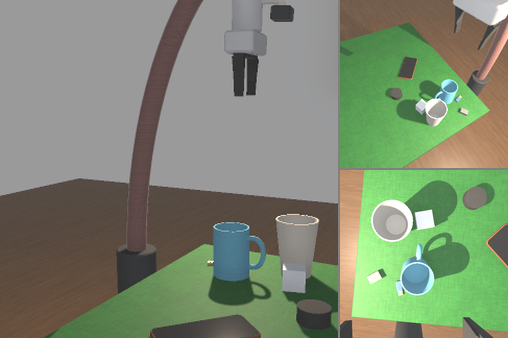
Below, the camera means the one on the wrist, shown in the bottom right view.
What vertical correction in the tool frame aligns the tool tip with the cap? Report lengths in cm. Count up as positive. 16.7
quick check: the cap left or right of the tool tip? right
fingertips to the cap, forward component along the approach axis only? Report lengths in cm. 32.3
